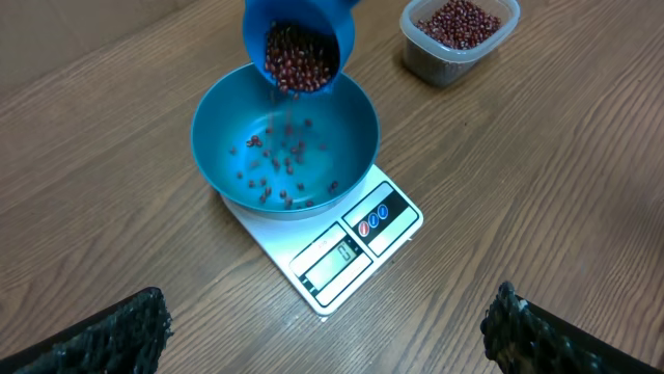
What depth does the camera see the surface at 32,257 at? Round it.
34 centimetres
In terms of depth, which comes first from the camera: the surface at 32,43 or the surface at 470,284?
The surface at 470,284
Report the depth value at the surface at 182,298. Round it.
33 centimetres
